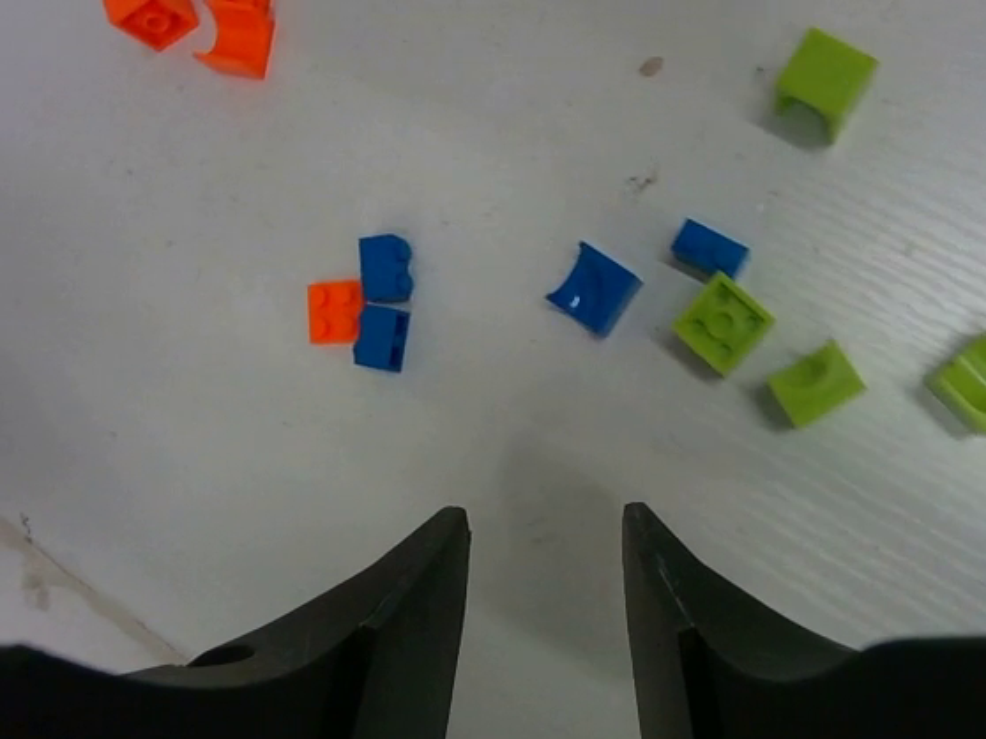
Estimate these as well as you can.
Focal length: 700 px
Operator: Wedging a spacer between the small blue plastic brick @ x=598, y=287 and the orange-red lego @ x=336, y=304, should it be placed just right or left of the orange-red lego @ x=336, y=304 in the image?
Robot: right
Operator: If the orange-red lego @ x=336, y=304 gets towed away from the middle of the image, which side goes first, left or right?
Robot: left
